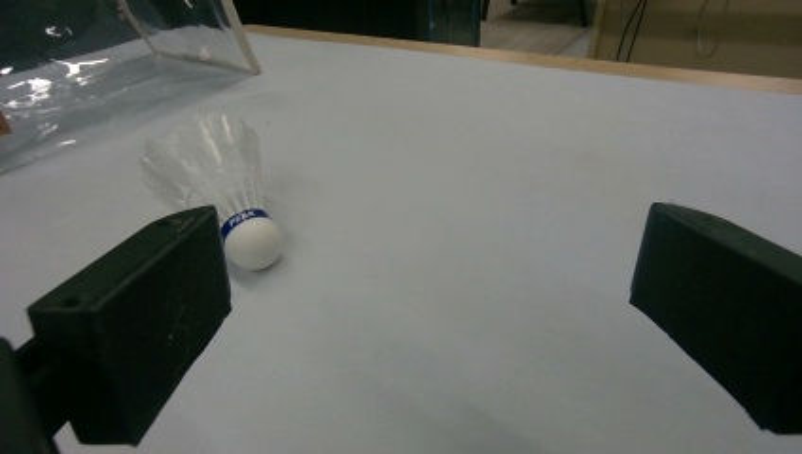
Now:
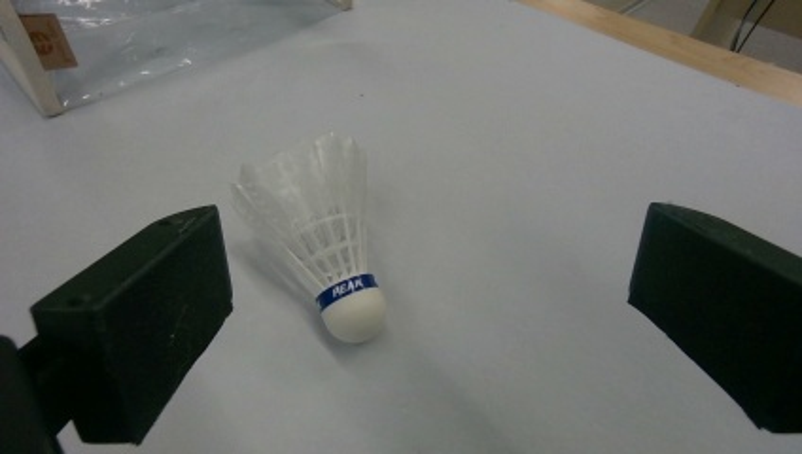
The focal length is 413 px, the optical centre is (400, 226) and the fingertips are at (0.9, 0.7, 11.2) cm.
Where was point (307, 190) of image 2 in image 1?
[201, 150]
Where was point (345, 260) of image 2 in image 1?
[239, 201]
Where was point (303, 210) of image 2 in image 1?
[200, 166]
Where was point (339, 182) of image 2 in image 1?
[228, 143]
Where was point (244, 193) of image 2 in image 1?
[151, 164]
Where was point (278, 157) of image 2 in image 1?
[175, 131]
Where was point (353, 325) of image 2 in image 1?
[248, 250]
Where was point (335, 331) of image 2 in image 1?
[234, 258]
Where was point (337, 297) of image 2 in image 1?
[232, 227]
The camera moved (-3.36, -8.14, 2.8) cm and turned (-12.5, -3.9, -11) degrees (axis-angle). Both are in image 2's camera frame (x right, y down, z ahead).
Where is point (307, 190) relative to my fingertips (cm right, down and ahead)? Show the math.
Match in image 1: (201, 150)
Lens distortion: small
With the camera's turn undone = (201, 150) rotated by (12.5, 3.9, 11) degrees = (248, 19)
Disparity in y = 19 - 190 = -171 px
Pixels from centre = 19 - 226 = -207 px
Depth = (focal length × move down - pixels from centre × move ahead) / disparity = (413 × (-8.14) - (-207) × 2.8) / (-171) = (-3361.82 - (-579.6)) / (-171) = -2782.22 / (-171) = 16.3 cm
Right of the camera = (x - centre x) × depth / focal length = (307 - 400) × 16.3 / 413 = -3.7 cm
Down from the camera = (y - centre y) × depth / focal length = (190 - 226) × 16.3 / 413 = -1.4 cm
Offset = (right, down, depth) - fingertips = (-3.7, -1.4, 16.3) - (0.9, 0.7, 11.2) = (-4.6, -2.1, 5.1) cm
If I closed now, would that point be between the fingertips? no
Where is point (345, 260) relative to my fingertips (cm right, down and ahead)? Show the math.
Match in image 1: (239, 201)
Lens distortion: small
With the camera's turn undone = (239, 201) rotated by (12.5, 3.9, 11) degrees = (281, 81)
Disparity in y = 81 - 260 = -179 px
Pixels from centre = 81 - 226 = -145 px
Depth = (focal length × move down - pixels from centre × move ahead) / disparity = (413 × (-8.14) - (-145) × 2.8) / (-179) = (-3361.82 - (-406)) / (-179) = -2955.82 / (-179) = 16.5 cm
Right of the camera = (x - centre x) × depth / focal length = (345 - 400) × 16.5 / 413 = -2.2 cm
Down from the camera = (y - centre y) × depth / focal length = (260 - 226) × 16.5 / 413 = 1.4 cm
Offset = (right, down, depth) - fingertips = (-2.2, 1.4, 16.5) - (0.9, 0.7, 11.2) = (-3.1, 0.7, 5.3) cm
If I closed now, would that point be between the fingertips? no
